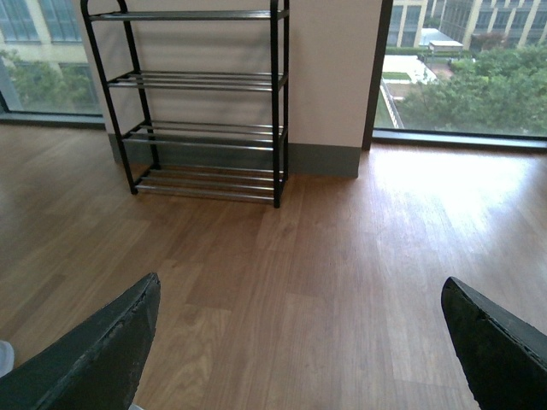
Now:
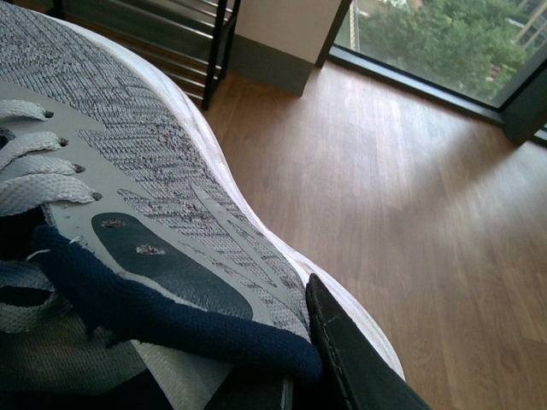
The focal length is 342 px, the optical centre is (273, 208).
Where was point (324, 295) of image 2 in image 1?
on the gripper
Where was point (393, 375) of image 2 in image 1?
on the gripper
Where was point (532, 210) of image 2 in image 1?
out of view
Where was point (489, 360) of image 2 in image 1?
out of view
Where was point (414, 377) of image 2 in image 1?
out of view
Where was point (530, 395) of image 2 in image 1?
out of view
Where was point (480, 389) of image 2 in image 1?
out of view
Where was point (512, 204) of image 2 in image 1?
out of view
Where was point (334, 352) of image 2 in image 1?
on the gripper
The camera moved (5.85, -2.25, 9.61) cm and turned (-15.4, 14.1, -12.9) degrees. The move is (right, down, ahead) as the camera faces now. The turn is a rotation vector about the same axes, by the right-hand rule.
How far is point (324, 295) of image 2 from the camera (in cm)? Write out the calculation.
Match in image 1: it moves with the camera, so can't triangulate
Depth: about 8.2 cm
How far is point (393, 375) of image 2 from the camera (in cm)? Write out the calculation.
Match in image 1: it moves with the camera, so can't triangulate
Depth: about 6.2 cm
